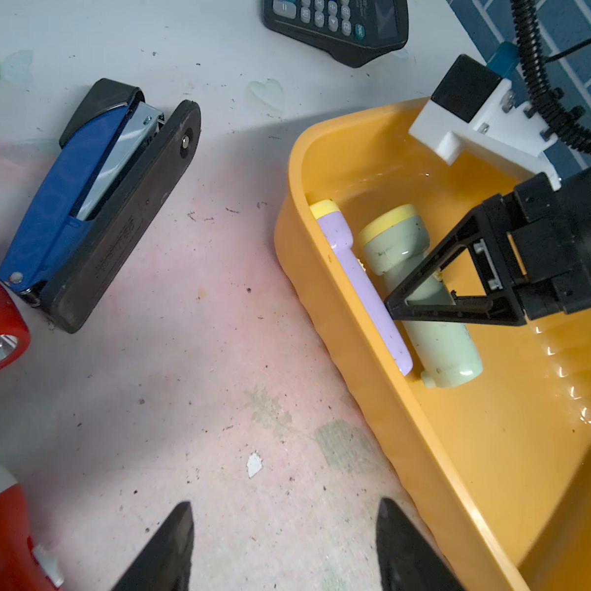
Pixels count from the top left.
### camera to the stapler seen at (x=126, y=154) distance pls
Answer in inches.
7.9 inches

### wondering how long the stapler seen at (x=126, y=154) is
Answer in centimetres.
13.7 centimetres

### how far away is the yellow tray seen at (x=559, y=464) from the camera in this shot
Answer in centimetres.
28.6 centimetres

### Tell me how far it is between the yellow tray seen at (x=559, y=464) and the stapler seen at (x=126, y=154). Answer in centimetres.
40.4 centimetres

